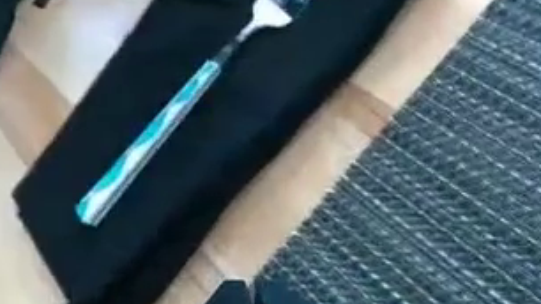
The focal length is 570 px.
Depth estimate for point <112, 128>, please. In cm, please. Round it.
30 centimeters

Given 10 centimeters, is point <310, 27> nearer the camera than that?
no

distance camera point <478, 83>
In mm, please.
225 millimeters

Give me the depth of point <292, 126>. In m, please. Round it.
0.25 meters

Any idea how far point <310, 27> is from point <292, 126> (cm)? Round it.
4 centimeters

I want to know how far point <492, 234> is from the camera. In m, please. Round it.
0.20 meters

